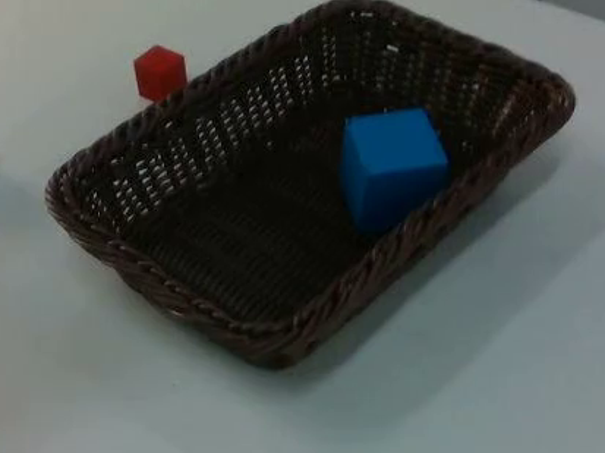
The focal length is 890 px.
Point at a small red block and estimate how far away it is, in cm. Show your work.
Location: (160, 66)
Opposite edges: (136, 77), (185, 68)
Apparent size = sqrt((185 - 136)**2 + (77 - 68)**2) = 50 px
Actual size ~ 3.7 cm
Distance = focal length * actual size / apparent size = 890 * 3.7 / 50 = 65.9 cm
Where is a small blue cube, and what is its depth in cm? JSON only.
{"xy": [394, 163], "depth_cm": 51.4}
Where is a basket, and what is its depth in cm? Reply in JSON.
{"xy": [208, 200], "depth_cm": 58.5}
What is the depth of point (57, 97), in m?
0.689
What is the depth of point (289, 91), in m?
0.620
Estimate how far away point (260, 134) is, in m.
0.611
